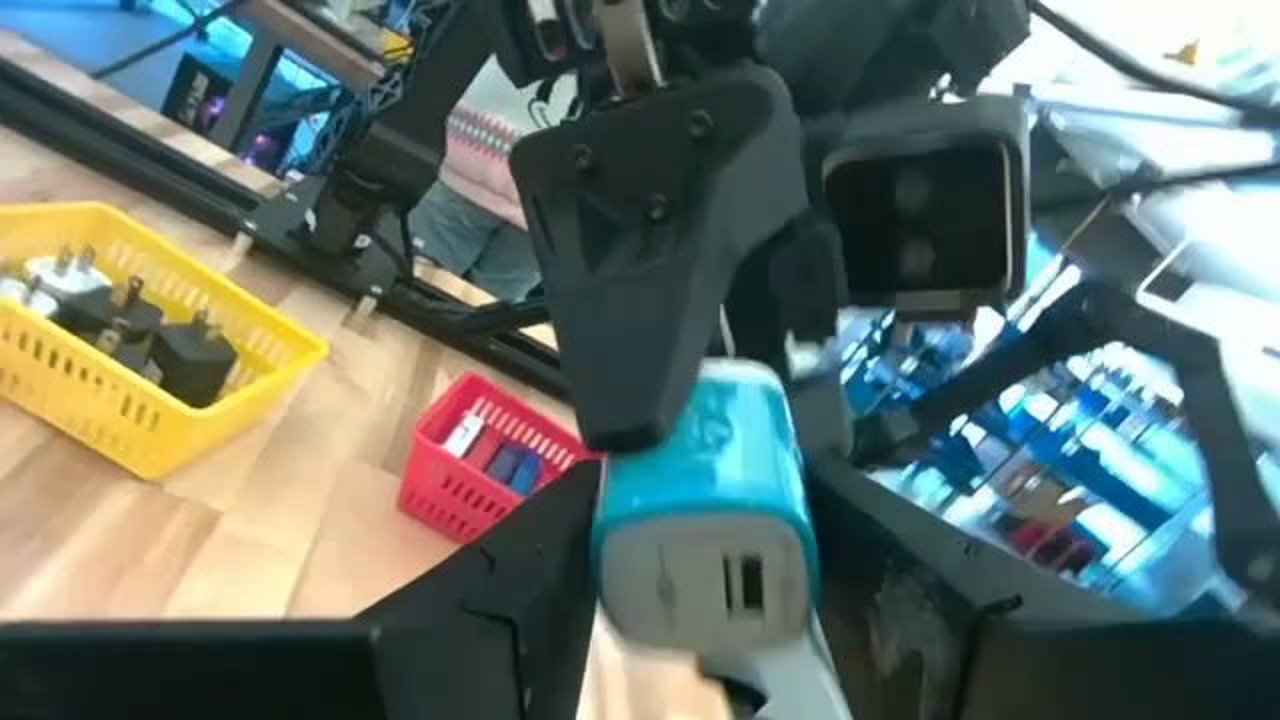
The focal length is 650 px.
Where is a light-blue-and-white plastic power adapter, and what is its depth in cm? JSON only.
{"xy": [699, 509], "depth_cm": 7.9}
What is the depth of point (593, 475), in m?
0.10
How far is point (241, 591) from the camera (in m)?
0.29
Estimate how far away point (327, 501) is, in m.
0.36
